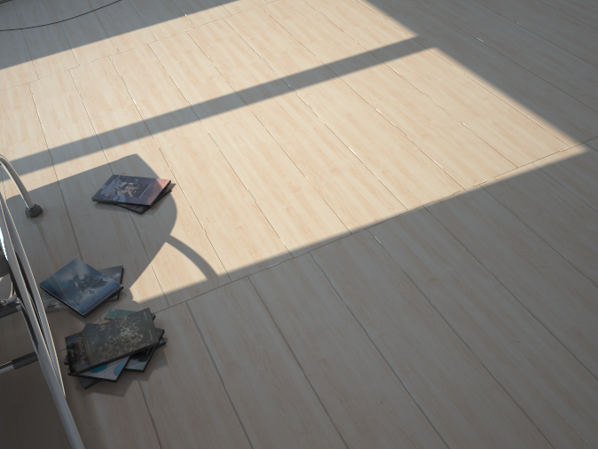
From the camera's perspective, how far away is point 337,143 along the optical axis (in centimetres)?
357

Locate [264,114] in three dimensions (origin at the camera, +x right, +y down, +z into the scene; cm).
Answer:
(-17, -54, 388)

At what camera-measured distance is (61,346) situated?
111 inches

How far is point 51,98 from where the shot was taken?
175 inches

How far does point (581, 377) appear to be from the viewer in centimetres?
235

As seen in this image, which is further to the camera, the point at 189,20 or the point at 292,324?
the point at 189,20

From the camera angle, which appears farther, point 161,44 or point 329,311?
point 161,44

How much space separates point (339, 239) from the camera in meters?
3.03

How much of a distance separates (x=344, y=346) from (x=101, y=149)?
1.88 meters

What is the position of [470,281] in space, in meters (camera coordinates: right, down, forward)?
(0.59, 0.20, 2.74)

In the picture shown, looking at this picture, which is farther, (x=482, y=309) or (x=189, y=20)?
(x=189, y=20)

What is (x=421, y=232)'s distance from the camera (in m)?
2.98

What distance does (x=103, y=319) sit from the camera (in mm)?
2821

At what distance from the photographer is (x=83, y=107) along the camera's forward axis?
4.27 metres

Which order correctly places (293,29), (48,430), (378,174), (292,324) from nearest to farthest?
(48,430)
(292,324)
(378,174)
(293,29)

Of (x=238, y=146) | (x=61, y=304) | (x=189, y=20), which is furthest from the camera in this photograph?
(x=189, y=20)

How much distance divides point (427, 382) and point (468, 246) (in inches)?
25.8

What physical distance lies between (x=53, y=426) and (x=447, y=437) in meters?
1.25

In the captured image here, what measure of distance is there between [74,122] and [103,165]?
0.54 m

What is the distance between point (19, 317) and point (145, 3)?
9.86ft

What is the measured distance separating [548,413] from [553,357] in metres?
0.22

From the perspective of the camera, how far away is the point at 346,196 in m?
3.24

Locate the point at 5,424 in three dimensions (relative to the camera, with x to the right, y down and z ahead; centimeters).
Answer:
(-96, 66, 256)
